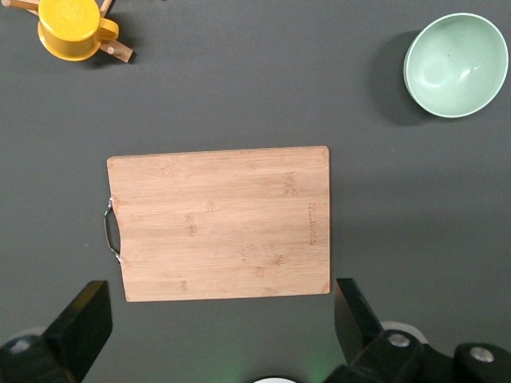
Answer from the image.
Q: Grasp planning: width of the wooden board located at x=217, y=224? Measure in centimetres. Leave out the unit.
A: 32.5
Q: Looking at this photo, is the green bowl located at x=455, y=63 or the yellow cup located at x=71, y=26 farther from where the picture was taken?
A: green bowl
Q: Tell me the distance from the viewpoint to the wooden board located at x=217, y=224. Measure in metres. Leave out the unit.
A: 0.592
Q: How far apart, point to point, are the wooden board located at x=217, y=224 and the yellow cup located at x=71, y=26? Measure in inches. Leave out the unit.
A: 13.2
